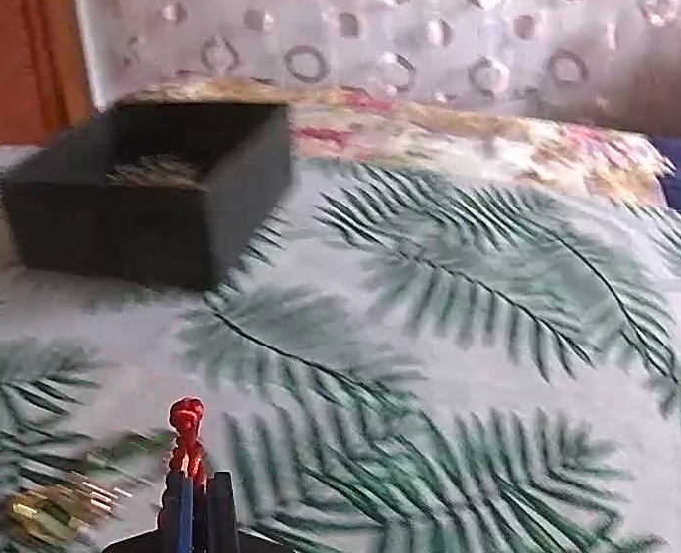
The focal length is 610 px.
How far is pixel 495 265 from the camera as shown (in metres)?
0.31

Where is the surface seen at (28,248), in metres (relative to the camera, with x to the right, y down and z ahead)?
(-0.168, -0.018, 0.302)

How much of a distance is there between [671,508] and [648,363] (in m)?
0.08

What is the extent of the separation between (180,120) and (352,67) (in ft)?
6.09

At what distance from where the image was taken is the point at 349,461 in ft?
0.67

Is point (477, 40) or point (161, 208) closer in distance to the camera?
point (161, 208)

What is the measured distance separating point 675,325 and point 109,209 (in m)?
0.28

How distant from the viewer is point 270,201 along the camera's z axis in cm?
33.7

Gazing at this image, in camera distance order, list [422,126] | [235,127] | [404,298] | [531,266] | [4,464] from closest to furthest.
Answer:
1. [4,464]
2. [404,298]
3. [531,266]
4. [235,127]
5. [422,126]

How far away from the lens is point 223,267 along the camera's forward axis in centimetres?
28.4

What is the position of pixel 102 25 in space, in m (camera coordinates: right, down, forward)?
(-0.887, -1.026, 2.160)

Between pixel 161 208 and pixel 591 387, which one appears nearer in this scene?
pixel 591 387

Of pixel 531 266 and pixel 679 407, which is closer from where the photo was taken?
pixel 679 407

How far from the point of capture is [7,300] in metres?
0.28

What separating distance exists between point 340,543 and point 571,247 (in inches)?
8.77

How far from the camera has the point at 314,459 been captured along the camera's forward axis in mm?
203

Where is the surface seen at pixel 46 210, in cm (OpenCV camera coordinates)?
(-14.7, -3.6, 28.4)

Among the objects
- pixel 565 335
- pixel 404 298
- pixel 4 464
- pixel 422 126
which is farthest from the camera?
pixel 422 126

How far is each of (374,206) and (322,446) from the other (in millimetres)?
188

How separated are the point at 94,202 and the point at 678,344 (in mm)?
286

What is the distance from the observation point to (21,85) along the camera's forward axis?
1231mm

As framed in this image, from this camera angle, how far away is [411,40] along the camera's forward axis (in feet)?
6.61

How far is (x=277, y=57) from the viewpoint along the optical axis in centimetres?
213.7
